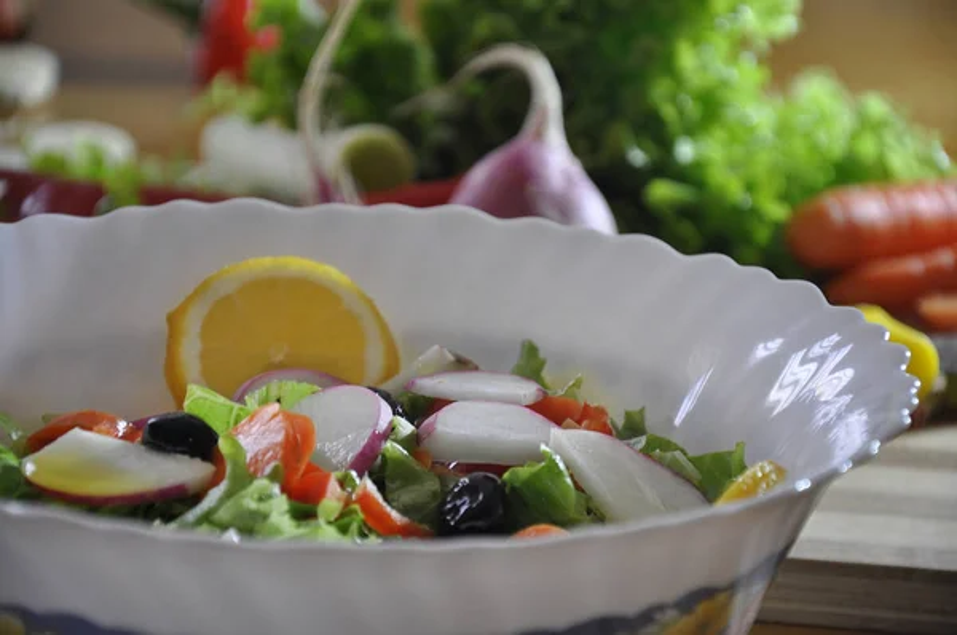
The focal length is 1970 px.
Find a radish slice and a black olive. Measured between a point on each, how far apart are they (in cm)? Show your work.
Radish slice: pixel (112, 471), depth ≈ 44.6 cm
Black olive: pixel (181, 434), depth ≈ 45.6 cm
Difference in the image plane ≈ 1.6 cm
Depth difference = 45.6 − 44.6 = 1.0 cm
Total distance = √(difference in the image plane² + depth difference²) = √(1.6² + 1.0²) = 1.9 cm
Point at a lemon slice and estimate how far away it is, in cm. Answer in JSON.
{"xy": [276, 327], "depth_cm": 55.3}
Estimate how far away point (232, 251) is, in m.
0.57
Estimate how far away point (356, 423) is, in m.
0.48
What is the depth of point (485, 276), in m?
0.57
